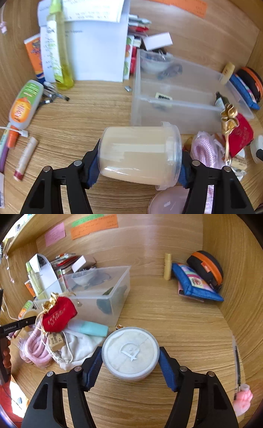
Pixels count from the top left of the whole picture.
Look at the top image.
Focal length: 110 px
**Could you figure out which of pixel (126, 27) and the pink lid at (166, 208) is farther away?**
pixel (126, 27)

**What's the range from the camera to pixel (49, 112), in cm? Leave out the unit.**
18.4

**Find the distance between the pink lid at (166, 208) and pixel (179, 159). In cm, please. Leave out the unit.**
7.8

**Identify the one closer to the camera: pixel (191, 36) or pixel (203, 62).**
pixel (191, 36)

